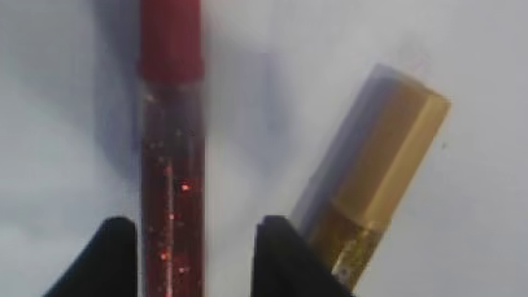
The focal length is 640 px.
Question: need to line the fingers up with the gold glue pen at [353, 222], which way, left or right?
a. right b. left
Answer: a

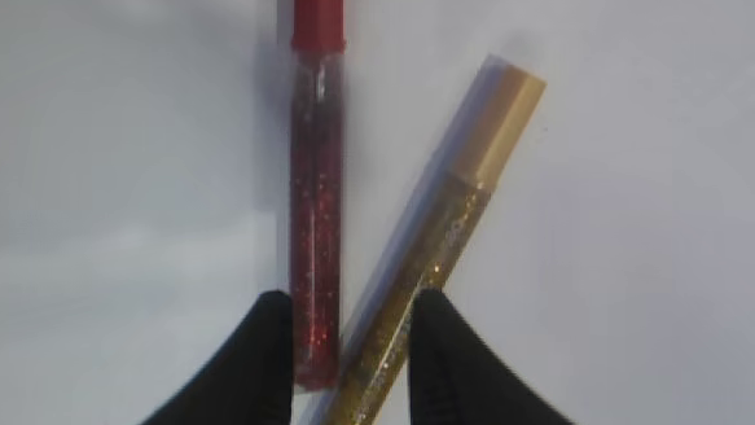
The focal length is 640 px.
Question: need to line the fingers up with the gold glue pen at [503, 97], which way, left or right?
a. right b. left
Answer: a

